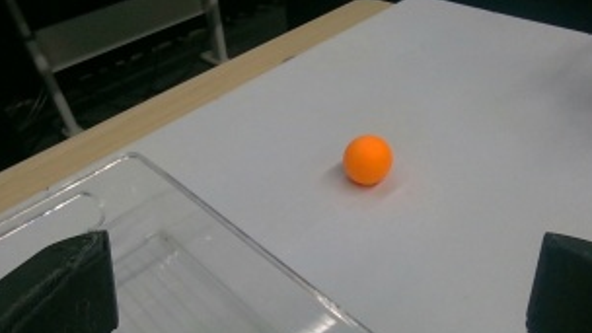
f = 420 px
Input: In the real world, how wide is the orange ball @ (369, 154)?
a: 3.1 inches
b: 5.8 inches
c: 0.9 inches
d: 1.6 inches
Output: d
